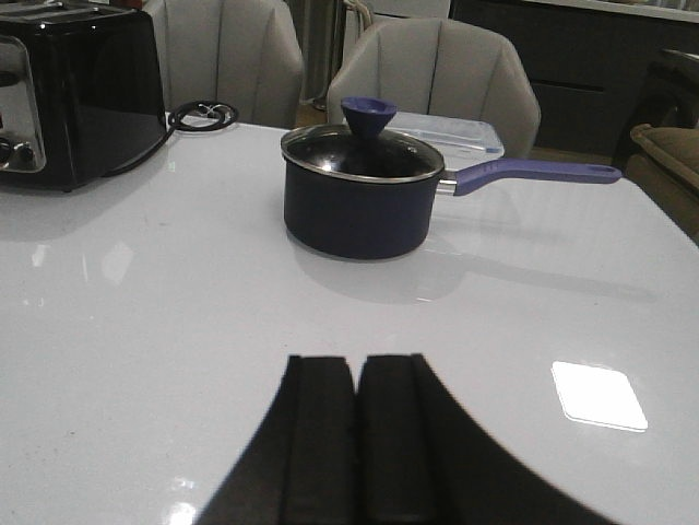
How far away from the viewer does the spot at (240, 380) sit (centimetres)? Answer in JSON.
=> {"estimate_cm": 37.8}
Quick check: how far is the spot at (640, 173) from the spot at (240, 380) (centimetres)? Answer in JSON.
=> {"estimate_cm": 148.5}
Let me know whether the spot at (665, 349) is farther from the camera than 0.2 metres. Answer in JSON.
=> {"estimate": true}
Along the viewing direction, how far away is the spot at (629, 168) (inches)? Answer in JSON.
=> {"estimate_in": 62.9}
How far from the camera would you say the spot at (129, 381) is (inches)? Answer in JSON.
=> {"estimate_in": 14.4}
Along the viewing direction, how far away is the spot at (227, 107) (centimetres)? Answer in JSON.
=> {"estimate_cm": 93.2}
